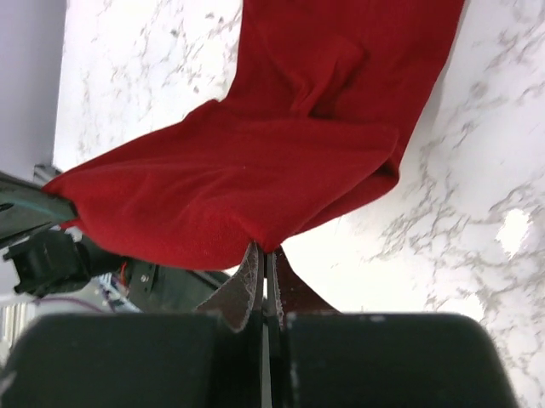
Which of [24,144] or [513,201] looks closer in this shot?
[513,201]

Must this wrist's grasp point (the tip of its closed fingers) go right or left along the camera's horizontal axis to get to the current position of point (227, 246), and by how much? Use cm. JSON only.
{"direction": "left", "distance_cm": 1.9}

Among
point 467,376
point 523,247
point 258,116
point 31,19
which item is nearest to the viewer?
point 467,376

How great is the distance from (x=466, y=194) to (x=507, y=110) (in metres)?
0.074

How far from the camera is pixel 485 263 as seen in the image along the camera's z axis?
0.940 feet

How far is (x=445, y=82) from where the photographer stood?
289 millimetres

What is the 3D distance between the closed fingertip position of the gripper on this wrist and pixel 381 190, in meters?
0.160

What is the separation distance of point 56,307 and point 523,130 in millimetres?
822

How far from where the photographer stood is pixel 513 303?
0.279m

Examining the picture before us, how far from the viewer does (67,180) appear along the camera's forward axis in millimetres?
224

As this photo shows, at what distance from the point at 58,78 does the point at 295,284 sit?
765 millimetres

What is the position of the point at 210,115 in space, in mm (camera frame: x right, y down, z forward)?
(-62, -93, 344)

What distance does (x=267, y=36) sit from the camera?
0.353 meters

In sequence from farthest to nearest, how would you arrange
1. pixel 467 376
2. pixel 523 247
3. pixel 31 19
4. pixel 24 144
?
pixel 24 144
pixel 31 19
pixel 523 247
pixel 467 376

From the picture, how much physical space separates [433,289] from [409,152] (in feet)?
0.429

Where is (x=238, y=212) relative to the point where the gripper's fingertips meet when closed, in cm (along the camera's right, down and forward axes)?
(-1.3, -1.7, 0.3)

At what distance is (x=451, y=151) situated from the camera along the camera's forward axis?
0.291 m

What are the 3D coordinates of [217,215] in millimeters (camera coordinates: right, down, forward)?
(-26, 5, 160)

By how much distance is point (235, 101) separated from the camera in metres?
0.372

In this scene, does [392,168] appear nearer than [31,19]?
Yes

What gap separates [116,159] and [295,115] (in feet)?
0.547

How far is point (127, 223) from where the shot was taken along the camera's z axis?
0.656ft

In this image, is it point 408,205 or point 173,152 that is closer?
point 173,152

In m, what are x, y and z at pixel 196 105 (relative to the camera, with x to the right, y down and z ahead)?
(-0.099, -0.132, 0.443)

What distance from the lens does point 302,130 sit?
0.993 feet

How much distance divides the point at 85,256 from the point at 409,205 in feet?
1.466

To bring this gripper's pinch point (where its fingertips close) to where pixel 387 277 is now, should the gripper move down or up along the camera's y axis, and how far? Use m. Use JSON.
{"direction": "down", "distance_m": 0.052}
